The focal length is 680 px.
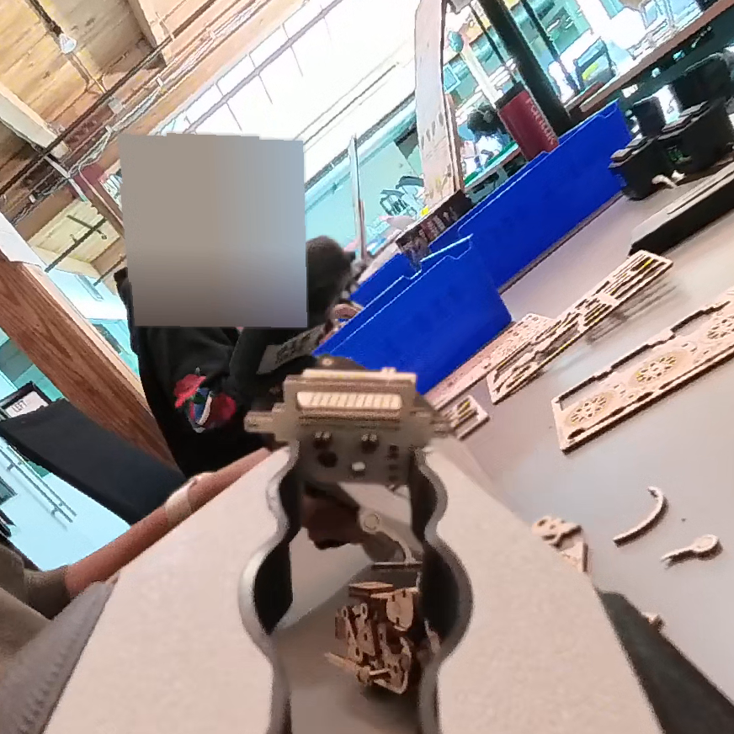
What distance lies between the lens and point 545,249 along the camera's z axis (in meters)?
1.043

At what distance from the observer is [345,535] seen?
376 millimetres

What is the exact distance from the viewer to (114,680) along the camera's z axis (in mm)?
72

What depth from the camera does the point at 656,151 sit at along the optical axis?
0.859m

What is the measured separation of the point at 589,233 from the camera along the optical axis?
3.079ft

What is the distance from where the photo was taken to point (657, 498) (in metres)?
0.292

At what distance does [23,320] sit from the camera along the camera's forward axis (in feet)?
6.670
